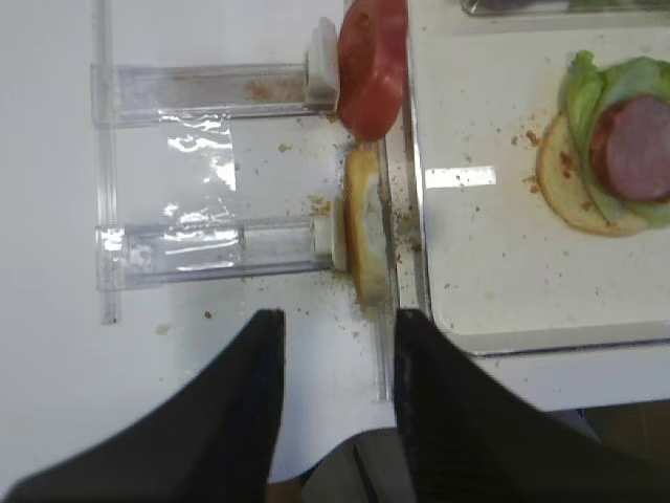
> What's the camera depth reading for the tomato slice at <374, 63>?
Roughly 287 millimeters from the viewpoint.
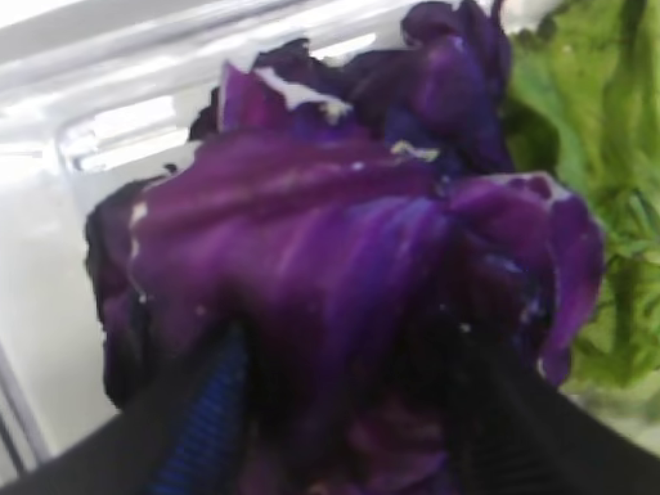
> What's the camera depth reading for the cabbage at <354, 277>?
Roughly 105 millimeters from the viewpoint.
